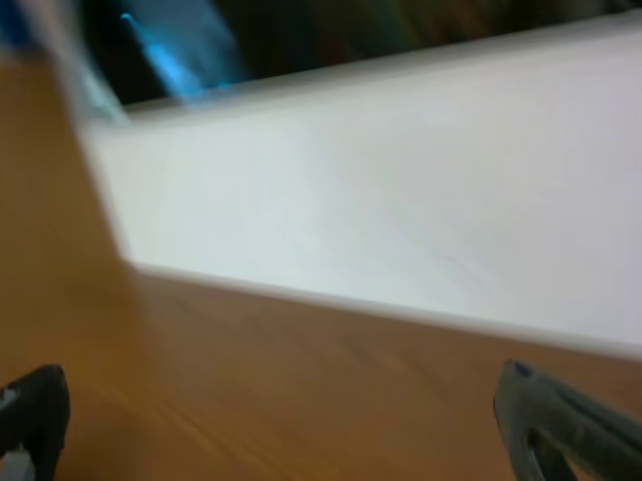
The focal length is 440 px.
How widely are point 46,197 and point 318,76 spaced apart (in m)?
0.700

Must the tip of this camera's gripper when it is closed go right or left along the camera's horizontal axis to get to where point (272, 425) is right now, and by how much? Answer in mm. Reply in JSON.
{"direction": "left", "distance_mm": 50}

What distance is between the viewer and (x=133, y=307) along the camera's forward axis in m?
0.855

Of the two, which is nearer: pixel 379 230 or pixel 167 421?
pixel 167 421

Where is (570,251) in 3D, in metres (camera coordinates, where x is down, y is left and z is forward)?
(0.013, -0.286, 0.528)

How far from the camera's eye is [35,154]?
0.899 metres

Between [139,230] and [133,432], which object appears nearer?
[133,432]

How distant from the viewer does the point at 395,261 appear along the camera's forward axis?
652 millimetres

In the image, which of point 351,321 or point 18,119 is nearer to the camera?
point 351,321

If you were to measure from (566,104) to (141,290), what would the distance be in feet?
2.721

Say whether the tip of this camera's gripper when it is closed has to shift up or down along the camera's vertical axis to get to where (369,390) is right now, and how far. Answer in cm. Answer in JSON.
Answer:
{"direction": "down", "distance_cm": 15.2}

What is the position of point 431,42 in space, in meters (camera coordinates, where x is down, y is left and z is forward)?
(-0.251, -0.138, 0.561)

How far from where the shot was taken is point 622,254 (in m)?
0.503

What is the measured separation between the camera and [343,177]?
2.104ft

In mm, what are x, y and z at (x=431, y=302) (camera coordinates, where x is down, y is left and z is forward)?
(90, -158, 649)

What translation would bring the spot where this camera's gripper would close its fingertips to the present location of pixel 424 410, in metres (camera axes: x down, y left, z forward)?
(0.159, -0.126, 0.410)

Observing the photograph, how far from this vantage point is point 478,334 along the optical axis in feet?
1.996

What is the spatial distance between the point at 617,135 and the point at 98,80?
3.057 feet

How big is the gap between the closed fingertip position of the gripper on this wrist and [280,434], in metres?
0.453

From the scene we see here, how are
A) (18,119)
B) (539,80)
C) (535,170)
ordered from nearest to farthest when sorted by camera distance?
(539,80)
(535,170)
(18,119)

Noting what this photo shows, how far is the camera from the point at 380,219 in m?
0.637

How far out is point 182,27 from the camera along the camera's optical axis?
75.4cm

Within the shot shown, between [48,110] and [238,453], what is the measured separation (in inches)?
33.84

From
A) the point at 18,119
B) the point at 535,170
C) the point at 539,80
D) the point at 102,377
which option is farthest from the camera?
the point at 18,119

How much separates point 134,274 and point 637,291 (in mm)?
940

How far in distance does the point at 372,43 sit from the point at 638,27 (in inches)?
11.25

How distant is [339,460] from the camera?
460mm
